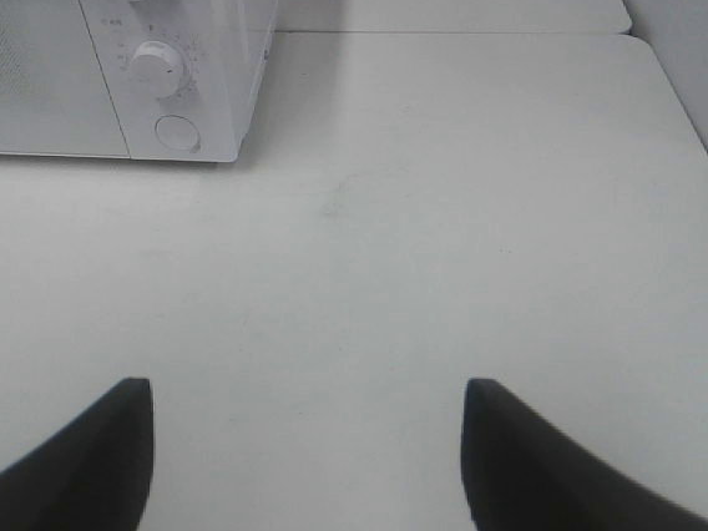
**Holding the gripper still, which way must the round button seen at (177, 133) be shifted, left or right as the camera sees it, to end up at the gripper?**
right

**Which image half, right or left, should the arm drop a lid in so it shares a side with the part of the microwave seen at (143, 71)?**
left

